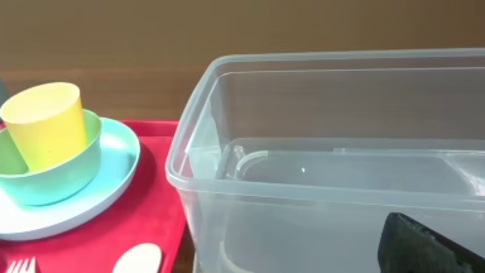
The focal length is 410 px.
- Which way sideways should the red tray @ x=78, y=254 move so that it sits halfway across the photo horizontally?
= right
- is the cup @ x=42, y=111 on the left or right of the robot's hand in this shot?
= left
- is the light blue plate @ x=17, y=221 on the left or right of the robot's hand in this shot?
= left
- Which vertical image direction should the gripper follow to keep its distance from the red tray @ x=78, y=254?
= up
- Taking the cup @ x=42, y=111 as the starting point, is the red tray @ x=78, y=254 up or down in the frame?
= down
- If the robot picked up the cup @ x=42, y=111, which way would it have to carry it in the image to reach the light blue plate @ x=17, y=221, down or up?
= down
